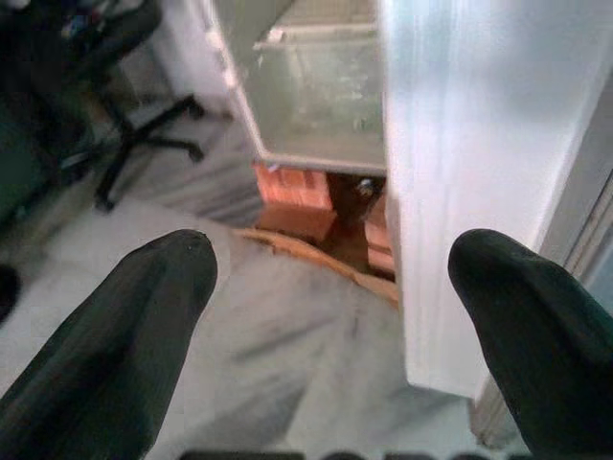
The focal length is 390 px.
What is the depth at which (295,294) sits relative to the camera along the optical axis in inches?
36.67

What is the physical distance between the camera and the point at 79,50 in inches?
39.26

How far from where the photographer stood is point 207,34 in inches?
27.84

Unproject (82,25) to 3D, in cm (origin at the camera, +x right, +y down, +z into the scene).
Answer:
(-58.2, -52.1, 102.0)

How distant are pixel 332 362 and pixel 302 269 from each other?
0.246 meters

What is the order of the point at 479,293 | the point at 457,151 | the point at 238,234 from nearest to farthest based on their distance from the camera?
the point at 479,293, the point at 457,151, the point at 238,234

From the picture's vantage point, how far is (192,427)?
78.9cm

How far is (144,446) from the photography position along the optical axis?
6.9 centimetres

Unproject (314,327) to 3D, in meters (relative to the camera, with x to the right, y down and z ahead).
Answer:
(0.016, 0.223, 0.869)

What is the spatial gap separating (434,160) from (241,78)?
608 millimetres

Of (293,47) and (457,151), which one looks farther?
(293,47)

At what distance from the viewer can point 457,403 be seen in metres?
0.713

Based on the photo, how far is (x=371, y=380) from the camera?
77.4 centimetres

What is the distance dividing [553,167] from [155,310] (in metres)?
0.264

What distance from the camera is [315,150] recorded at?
2.921ft

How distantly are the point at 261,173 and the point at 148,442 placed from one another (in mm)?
951

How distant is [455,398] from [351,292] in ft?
0.986

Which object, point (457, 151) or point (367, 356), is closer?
point (457, 151)

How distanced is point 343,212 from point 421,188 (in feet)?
2.416

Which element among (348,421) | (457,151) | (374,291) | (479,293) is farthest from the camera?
(374,291)

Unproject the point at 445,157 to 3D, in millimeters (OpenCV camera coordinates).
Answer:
(96, -48, 271)

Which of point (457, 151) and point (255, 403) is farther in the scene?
point (255, 403)

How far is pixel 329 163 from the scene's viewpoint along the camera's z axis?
86.1 centimetres
